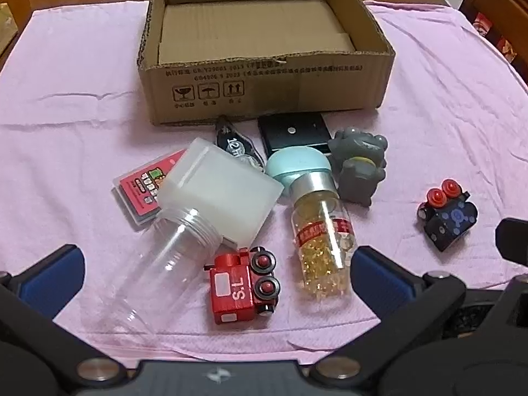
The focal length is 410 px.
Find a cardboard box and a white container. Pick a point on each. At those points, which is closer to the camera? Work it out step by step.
Cardboard box: at (239, 40), depth ≈ 49.9 cm
White container: at (209, 181), depth ≈ 31.3 cm
Compare the depths: 31.3 < 49.9
Closer to the camera: white container
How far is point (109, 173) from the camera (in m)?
0.38
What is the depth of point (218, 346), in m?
0.27
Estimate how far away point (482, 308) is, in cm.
7.9
